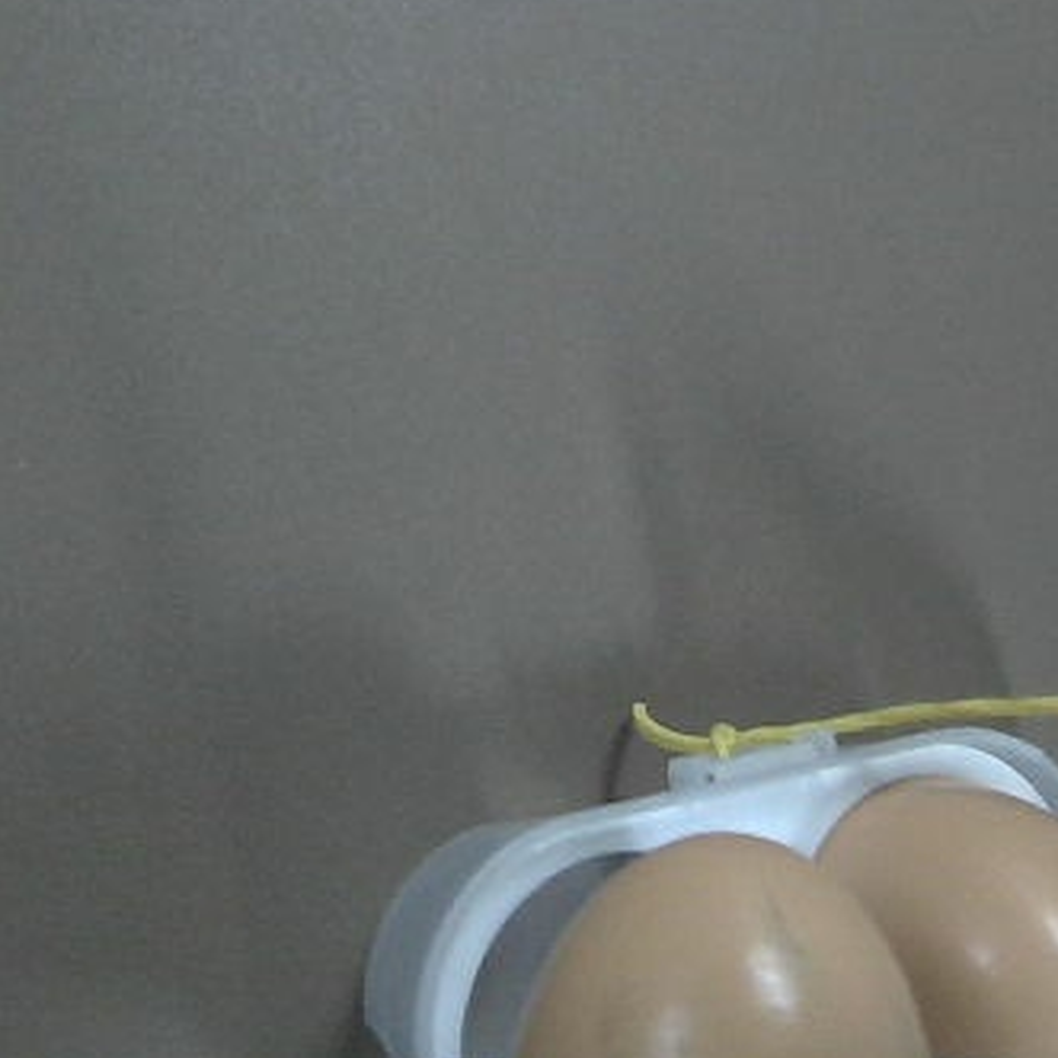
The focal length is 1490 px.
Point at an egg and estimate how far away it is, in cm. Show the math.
Pixel: (717, 976)
Edge pixels: (548, 968), (899, 968)
Span in the image = 899 − 548 = 351 px
Physical span ≈ 3.6 cm
Depth = focal length × physical span ÷ span in the image = 1490 × 3.6 ÷ 351 = 15.3 cm
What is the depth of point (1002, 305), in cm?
27.8
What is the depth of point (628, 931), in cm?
15.0
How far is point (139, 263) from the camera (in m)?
0.218
